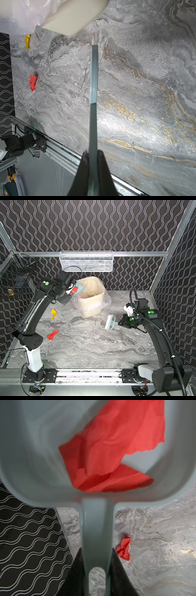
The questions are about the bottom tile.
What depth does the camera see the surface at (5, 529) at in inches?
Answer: 16.6 inches.
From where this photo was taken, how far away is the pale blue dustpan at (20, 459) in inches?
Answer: 2.9 inches.
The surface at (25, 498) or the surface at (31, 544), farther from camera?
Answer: The surface at (31, 544).
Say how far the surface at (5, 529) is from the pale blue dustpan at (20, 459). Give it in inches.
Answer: 18.7 inches.
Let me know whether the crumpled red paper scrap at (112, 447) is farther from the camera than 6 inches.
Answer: No.
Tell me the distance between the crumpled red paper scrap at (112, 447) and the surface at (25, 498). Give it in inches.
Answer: 2.5 inches.
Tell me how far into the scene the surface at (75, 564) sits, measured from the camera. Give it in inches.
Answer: 2.8 inches.
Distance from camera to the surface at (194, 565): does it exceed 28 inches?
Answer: No.
